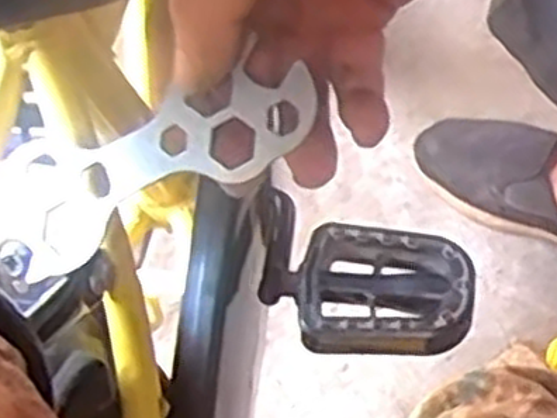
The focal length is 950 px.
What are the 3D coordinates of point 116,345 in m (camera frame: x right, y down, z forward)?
(-0.059, 0.050, 0.349)

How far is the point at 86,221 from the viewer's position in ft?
1.035

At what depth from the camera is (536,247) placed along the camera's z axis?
0.731 metres

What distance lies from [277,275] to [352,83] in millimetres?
171

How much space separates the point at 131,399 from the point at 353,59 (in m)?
0.148

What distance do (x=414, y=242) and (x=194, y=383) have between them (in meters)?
0.127

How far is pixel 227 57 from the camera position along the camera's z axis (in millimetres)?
291

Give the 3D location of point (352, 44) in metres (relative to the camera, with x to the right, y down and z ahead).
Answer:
(0.025, -0.056, 0.324)

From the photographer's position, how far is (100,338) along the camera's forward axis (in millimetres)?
359

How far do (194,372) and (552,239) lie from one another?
39.9 cm

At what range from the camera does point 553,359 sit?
0.648m

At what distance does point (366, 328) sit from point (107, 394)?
0.138 metres

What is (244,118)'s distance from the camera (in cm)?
30.0

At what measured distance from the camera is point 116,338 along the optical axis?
34.9 centimetres

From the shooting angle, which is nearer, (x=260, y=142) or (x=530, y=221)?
(x=260, y=142)

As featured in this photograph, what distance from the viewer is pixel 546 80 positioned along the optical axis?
605 mm

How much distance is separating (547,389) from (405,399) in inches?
4.05

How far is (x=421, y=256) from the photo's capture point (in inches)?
18.23

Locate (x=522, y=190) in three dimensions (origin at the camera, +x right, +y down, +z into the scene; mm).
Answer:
(184, -14, 702)
